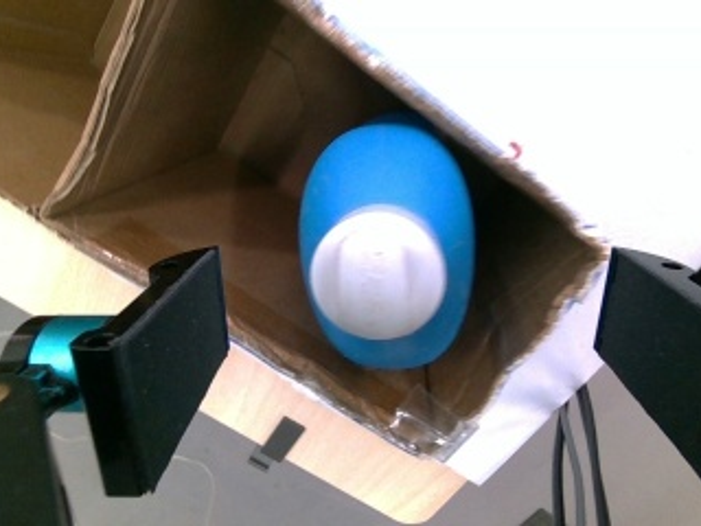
Where along the depth axis is the spot at pixel column 566, row 77, counting from the camera?
Answer: 0.271 meters.
what is distance of the spot at pixel column 246, row 82 to the camera
Answer: 0.287 meters.
If I drew a straight line from the spot at pixel column 603, row 165 to the spot at pixel column 215, row 66, how long would it be?
Answer: 0.228 meters.
Camera distance of the spot at pixel column 605, row 222?
Answer: 0.295 meters.
Which sits closer to the camera, the spot at pixel column 93, row 134 or the spot at pixel column 603, row 165, in this frame?
Answer: The spot at pixel column 93, row 134.
what is distance of the spot at pixel column 349, row 36 to the camera
Answer: 0.128 meters.
Measure how far the spot at pixel column 349, row 36 and the spot at pixel column 605, row 222 are from each other.
Answer: 0.236 meters.
